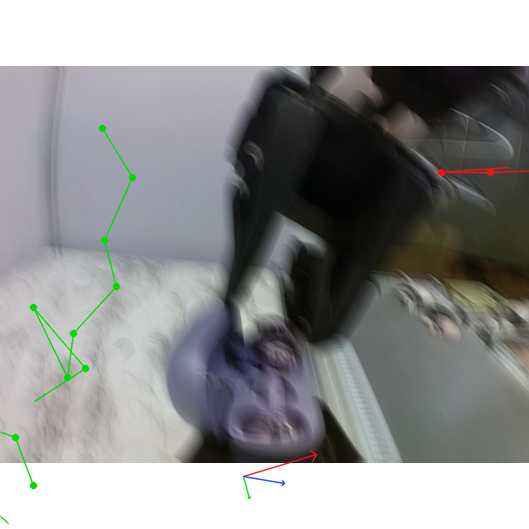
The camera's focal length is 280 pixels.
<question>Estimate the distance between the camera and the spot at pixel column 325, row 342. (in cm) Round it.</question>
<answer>10</answer>
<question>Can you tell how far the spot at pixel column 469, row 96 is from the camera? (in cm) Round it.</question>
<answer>6</answer>
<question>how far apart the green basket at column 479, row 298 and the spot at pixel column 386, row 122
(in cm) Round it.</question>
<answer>121</answer>
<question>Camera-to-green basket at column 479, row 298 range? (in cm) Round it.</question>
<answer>96</answer>
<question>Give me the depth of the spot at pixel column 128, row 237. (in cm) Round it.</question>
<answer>75</answer>
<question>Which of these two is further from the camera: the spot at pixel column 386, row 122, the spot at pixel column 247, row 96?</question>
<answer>spot at pixel column 247, row 96</answer>
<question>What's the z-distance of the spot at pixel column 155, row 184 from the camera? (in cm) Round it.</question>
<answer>70</answer>
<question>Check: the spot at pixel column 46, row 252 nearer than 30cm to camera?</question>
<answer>No</answer>
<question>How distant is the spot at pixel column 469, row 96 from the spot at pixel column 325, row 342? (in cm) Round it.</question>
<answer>10</answer>
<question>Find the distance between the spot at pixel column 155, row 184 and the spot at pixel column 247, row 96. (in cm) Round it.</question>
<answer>34</answer>
